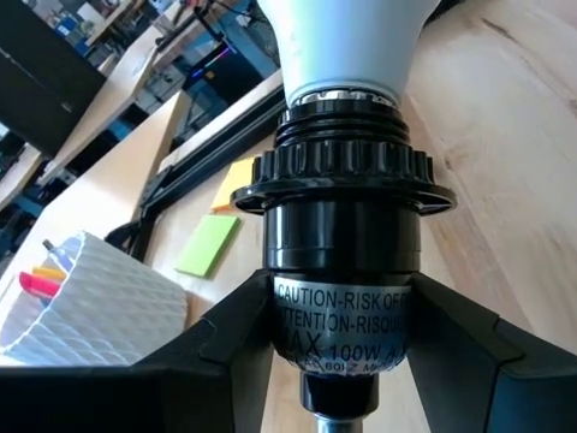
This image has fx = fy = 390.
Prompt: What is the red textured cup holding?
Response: The textured cup is white, not red, and it holds some pens or markers.

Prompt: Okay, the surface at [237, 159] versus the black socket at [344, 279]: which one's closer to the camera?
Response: black socket at [344, 279]

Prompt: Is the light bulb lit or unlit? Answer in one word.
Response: Unlit

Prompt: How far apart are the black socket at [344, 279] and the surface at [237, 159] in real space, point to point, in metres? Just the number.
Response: 0.48

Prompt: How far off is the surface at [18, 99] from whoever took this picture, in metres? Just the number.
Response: 2.25

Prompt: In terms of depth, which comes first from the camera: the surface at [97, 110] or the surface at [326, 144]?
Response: surface at [326, 144]

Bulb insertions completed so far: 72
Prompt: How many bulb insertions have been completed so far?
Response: So far, 72 bulb insertions have been completed.

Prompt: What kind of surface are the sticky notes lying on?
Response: A light wooden tabletop

